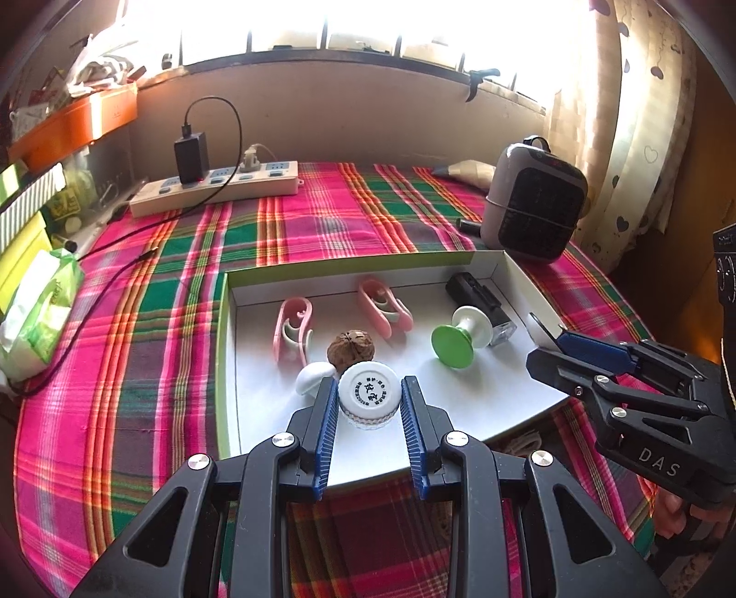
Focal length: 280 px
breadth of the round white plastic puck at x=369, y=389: 2.5 cm.
